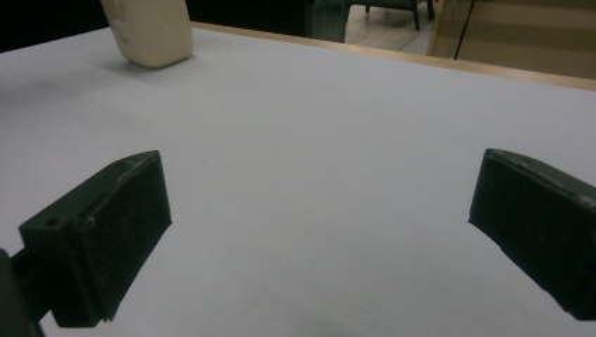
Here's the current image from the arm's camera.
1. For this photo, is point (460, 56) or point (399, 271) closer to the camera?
point (399, 271)
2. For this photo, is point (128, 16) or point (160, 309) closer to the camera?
point (160, 309)
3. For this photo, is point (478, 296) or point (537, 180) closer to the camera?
point (537, 180)
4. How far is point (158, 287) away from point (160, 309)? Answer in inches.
approx. 0.5 inches
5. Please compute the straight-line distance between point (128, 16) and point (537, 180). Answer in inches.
approx. 16.6 inches
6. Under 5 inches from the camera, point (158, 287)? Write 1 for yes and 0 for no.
0
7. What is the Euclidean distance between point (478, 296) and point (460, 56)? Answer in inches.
approx. 60.8 inches
